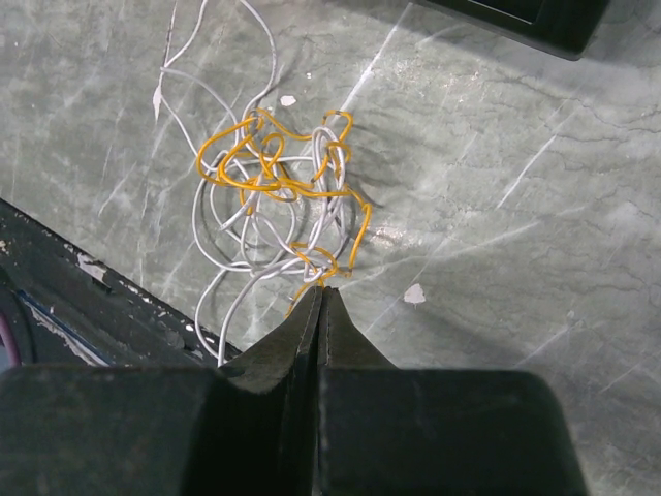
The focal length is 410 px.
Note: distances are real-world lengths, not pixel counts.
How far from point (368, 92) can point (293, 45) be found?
0.145ft

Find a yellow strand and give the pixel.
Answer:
(331, 272)

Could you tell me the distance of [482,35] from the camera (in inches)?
5.87

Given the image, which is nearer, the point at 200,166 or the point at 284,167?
the point at 284,167

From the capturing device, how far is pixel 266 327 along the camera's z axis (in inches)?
8.40

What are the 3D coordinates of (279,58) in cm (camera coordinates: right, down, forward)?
(-2.8, -8.8, 18.9)

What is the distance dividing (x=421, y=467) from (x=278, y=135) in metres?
0.183

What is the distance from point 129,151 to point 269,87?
107 millimetres

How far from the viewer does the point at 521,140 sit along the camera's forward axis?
0.485 feet

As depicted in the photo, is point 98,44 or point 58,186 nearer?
point 98,44

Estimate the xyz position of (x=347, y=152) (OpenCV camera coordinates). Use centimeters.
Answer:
(0.4, -4.1, 17.9)

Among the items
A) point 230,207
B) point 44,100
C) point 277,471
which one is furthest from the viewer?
point 44,100

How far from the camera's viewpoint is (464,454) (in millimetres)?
29

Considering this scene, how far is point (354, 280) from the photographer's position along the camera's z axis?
18.6 cm

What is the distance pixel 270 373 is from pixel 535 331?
0.120 meters

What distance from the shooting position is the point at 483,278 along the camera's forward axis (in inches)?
6.31

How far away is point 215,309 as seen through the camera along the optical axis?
228mm

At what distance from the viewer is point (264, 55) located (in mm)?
192
